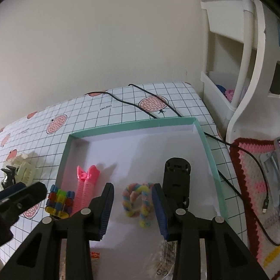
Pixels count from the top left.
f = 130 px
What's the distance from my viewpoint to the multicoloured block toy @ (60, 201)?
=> 13.1 cm
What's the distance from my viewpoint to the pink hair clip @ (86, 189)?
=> 16.3 cm
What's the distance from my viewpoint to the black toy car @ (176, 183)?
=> 15.1 cm
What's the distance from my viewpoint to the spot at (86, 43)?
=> 30.7 cm
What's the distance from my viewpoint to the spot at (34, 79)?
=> 35.0 cm
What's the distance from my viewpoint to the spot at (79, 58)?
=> 34.1 cm
